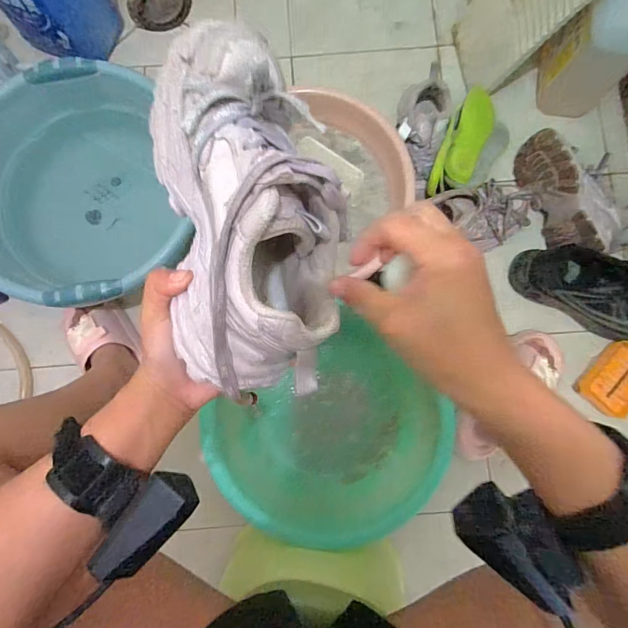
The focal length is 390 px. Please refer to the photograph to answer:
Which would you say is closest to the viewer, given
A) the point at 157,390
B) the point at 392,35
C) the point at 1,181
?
the point at 157,390

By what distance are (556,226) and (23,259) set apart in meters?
0.895

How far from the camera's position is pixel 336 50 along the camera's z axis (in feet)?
2.466

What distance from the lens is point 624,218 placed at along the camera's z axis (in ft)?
2.398

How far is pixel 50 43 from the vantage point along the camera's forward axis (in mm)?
661

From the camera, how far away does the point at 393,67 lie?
2.426 ft

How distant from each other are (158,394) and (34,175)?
0.568 metres

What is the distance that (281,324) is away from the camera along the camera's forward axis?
209mm

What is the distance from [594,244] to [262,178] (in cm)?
66.7

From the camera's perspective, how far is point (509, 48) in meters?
0.642

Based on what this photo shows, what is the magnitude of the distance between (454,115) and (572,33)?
0.210 meters

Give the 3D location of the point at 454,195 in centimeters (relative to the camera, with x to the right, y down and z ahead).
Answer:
(22.9, -19.3, 63.1)

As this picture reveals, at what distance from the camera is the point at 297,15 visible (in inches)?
29.88

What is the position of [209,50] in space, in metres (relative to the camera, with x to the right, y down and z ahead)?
(-0.062, -0.156, 0.229)

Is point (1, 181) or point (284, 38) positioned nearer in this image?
point (1, 181)

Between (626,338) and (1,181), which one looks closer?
(1,181)

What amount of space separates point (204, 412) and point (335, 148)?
1.583ft

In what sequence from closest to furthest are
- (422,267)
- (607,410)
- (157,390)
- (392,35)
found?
(422,267)
(157,390)
(607,410)
(392,35)

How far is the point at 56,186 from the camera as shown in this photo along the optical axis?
650 mm

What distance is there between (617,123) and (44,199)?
1030 mm

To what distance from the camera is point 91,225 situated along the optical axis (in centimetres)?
69.2

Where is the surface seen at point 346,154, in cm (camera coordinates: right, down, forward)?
(5.6, -27.7, 67.2)
